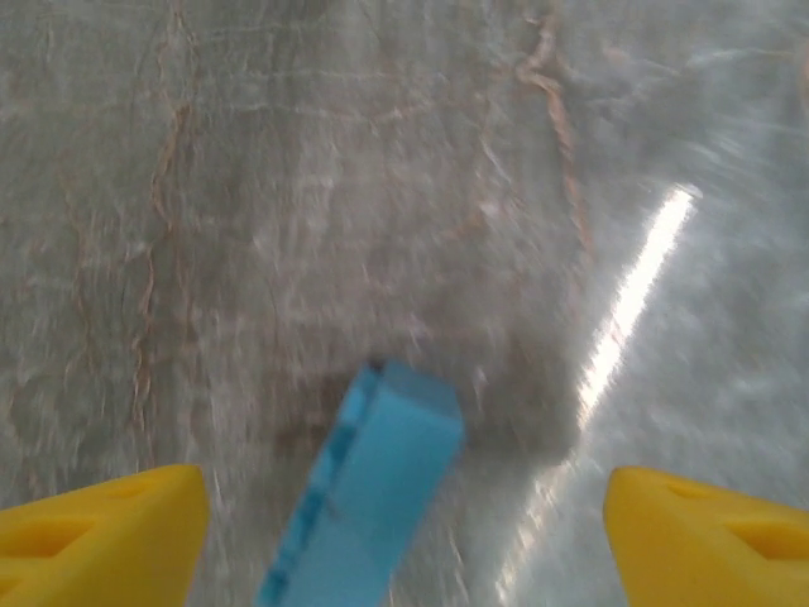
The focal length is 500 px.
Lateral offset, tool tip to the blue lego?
left by 0.6cm
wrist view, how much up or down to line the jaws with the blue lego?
down by 0.8cm
